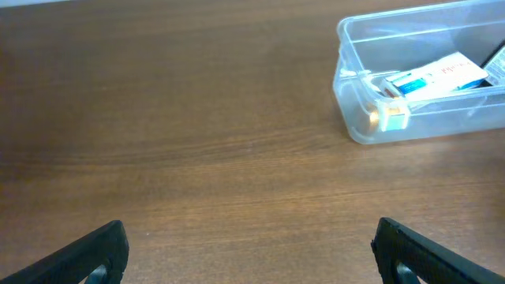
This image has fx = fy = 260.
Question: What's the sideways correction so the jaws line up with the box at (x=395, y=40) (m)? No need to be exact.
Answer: Right: 0.19m

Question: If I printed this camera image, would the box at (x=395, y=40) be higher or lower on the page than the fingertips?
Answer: Higher

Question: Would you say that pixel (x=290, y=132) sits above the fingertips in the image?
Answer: Yes

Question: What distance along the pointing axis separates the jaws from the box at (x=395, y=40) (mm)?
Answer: Approximately 286mm

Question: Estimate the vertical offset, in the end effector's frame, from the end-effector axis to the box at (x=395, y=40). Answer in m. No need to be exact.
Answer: Up: 0.05m

